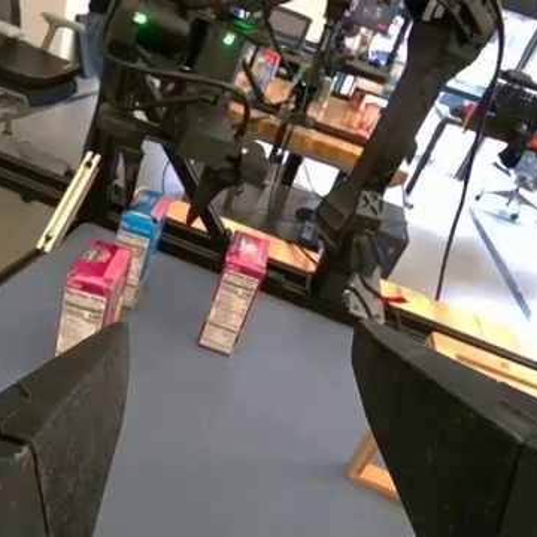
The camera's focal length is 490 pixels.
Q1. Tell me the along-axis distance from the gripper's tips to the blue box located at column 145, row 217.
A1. I'd say 40.7 cm.

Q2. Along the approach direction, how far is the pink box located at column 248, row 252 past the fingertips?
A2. Around 39.2 cm forward.

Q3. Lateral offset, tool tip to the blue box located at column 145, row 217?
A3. Best guess: 7.7 cm left.

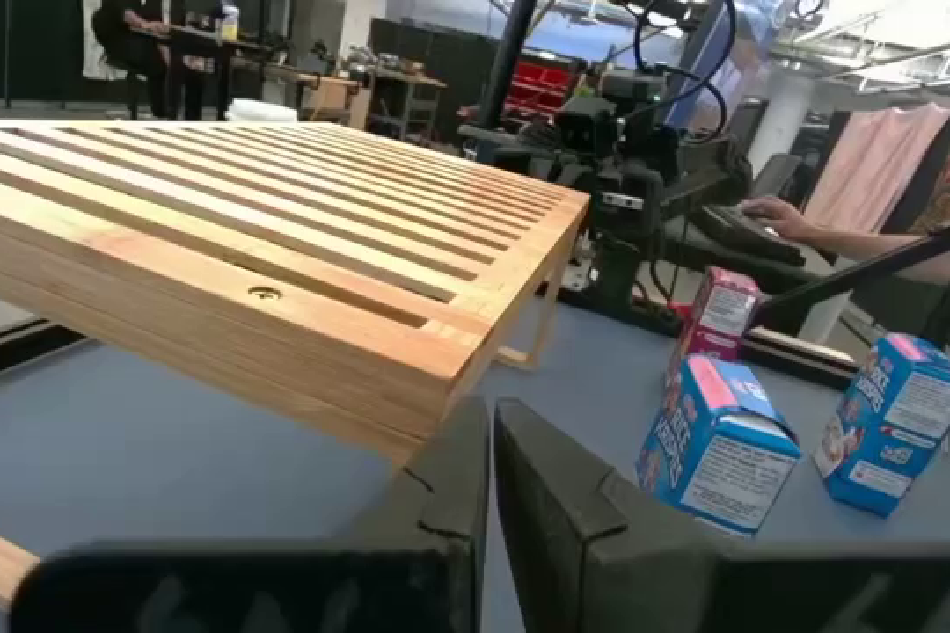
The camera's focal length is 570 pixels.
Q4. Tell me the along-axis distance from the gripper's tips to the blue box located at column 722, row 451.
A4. I'd say 11.8 cm.

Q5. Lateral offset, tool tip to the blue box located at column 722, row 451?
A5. Best guess: 11.3 cm right.

